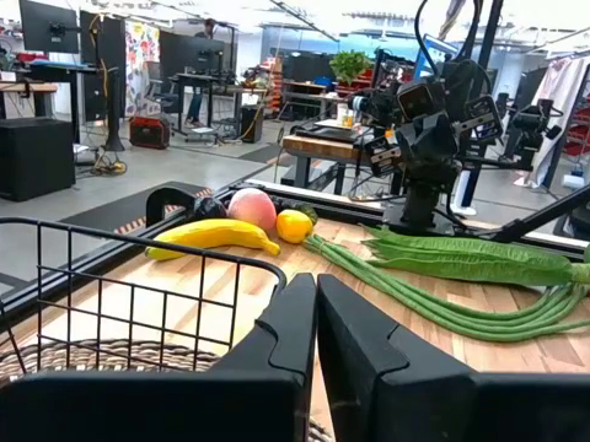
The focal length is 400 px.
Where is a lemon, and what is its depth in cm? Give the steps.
Position in the image: (295, 225)
Edges: (280, 213), (304, 237)
Apparent size = sqrt((304 - 280)^2 + (237 - 213)^2) = 34 px
Real size: about 5.4 cm
Distance from the camera = focal length * real size / apparent size = 400 * 5.4 / 34 = 63.5 cm
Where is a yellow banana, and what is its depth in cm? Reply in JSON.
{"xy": [207, 233], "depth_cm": 55.8}
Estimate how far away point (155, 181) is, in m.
3.717
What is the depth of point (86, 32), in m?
3.805
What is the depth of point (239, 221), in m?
0.580
